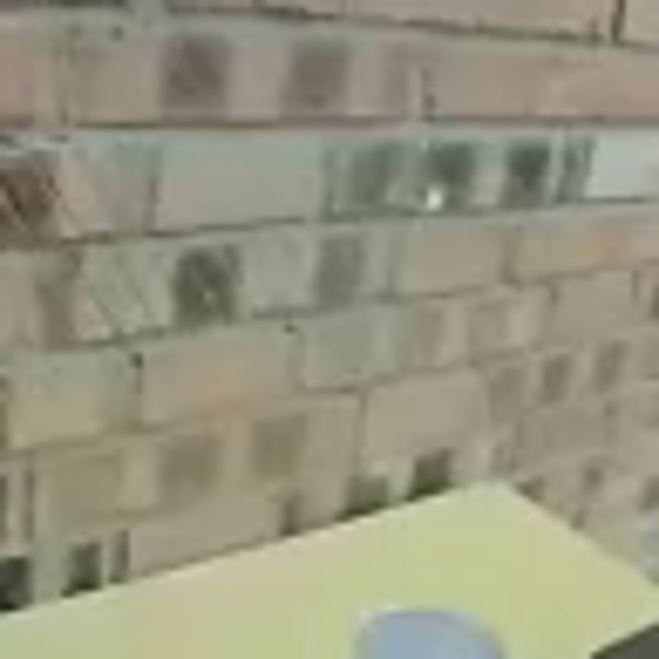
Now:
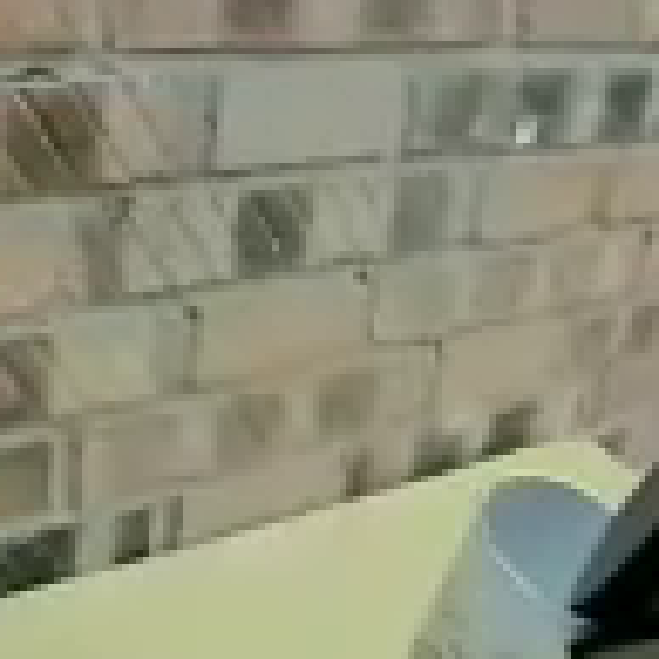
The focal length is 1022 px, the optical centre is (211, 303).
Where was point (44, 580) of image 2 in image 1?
[2, 608]
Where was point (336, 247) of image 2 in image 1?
[265, 301]
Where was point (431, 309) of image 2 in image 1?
[353, 359]
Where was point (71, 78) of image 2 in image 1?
[30, 146]
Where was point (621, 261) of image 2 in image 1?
[530, 316]
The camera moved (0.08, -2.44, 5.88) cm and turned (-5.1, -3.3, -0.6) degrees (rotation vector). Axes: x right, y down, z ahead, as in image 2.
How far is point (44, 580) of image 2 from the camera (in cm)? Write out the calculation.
Match in image 1: (2, 608)
Lens distortion: too large to triangulate
Depth by eye ≈ 54.8 cm
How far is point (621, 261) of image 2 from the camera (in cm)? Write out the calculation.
Match in image 1: (530, 316)
Lens distortion: too large to triangulate
Depth by eye ≈ 69.1 cm
